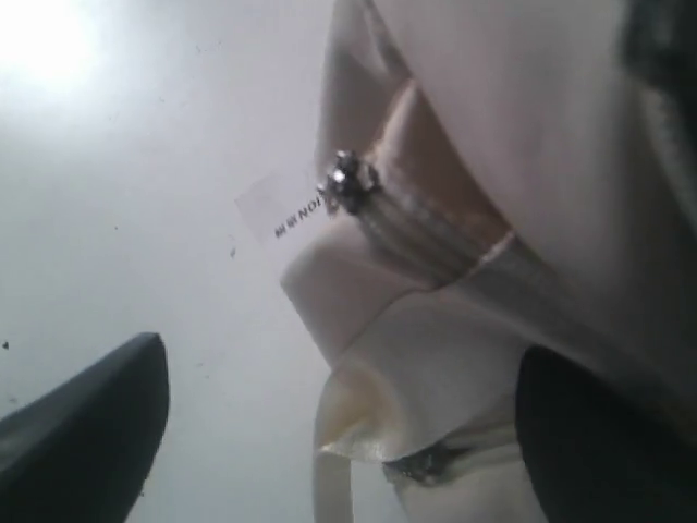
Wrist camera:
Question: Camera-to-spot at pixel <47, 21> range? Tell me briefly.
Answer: Maybe 41.0 cm.

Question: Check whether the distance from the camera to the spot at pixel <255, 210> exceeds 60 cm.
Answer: no

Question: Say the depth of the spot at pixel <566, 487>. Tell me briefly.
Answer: 9.8 cm from the camera.

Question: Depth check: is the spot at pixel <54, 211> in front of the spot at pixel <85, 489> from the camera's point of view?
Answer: no

